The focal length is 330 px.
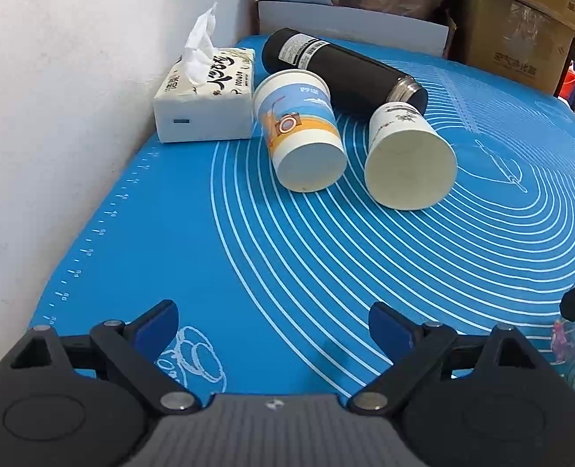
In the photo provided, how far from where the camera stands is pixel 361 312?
186 mm

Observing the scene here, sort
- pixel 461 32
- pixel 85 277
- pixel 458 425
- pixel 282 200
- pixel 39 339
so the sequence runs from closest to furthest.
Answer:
pixel 458 425
pixel 39 339
pixel 85 277
pixel 282 200
pixel 461 32

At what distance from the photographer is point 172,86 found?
25.7cm

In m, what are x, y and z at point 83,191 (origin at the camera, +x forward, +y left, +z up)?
(0.239, 0.173, 0.035)

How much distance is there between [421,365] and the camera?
7.3 cm

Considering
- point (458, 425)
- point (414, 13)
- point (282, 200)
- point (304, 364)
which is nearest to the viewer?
point (458, 425)

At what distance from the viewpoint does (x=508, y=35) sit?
464 mm

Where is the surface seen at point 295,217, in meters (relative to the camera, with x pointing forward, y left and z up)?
(0.233, -0.006, 0.011)

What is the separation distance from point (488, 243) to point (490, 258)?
0.56 inches

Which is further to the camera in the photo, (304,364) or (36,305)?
(36,305)

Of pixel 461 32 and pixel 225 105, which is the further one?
pixel 461 32

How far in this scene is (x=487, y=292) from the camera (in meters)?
0.193

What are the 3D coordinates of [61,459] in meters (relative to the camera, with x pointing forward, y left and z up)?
(0.036, 0.038, -0.039)

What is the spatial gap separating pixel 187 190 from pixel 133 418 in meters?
0.215

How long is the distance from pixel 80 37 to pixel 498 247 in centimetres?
36.7

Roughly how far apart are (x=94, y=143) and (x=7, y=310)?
157 mm

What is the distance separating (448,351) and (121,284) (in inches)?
7.44

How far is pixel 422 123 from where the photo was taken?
0.211m

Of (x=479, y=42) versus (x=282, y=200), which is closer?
(x=282, y=200)

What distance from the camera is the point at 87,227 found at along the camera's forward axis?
0.222 meters

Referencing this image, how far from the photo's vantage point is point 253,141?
0.293m

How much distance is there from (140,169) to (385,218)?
211 mm

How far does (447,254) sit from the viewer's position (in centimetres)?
21.4
